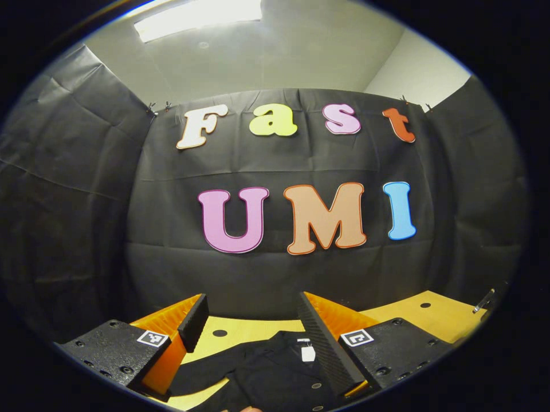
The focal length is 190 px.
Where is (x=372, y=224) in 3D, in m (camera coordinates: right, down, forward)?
(0.388, 0.081, 0.645)

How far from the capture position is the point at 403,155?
64.9 cm

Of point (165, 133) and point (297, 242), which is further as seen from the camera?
point (165, 133)

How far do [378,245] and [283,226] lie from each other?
15.63 inches

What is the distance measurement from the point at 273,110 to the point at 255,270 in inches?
34.39

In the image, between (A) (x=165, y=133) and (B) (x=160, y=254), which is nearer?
(B) (x=160, y=254)

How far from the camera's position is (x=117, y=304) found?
47.0 centimetres

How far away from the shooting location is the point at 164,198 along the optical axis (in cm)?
74.2

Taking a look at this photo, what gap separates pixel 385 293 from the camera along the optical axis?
1.857ft

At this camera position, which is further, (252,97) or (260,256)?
(252,97)

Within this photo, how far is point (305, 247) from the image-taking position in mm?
668

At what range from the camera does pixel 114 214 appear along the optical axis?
23.76 inches

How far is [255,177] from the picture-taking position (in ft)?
2.43

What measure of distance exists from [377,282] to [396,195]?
397 mm

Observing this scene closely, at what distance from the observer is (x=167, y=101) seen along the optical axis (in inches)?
36.93

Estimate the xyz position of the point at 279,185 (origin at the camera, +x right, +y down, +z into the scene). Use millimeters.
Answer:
(20, -95, 720)

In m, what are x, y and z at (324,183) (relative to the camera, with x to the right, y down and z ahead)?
(0.198, -0.099, 0.698)

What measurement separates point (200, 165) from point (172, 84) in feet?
5.29

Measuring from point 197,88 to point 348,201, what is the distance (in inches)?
78.64

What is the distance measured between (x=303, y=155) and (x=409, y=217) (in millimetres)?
543

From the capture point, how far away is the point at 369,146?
2.285 ft
